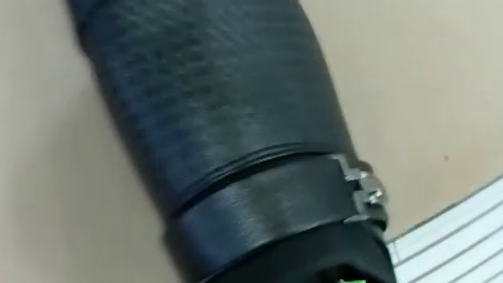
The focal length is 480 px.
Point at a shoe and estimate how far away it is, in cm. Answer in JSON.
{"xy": [208, 98], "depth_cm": 14.9}
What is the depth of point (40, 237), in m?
0.22
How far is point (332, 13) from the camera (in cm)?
20.4
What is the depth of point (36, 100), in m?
0.20
